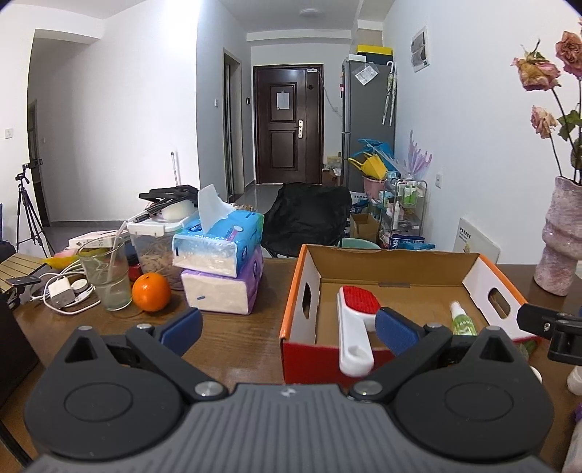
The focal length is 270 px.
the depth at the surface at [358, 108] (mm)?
2571 millimetres
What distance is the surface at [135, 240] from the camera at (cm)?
41 centimetres
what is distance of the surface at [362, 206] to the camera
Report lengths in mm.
2648 millimetres
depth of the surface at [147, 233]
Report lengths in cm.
39 centimetres
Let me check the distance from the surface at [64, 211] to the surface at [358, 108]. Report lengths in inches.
158 inches
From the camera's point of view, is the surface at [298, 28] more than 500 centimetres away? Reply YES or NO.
NO
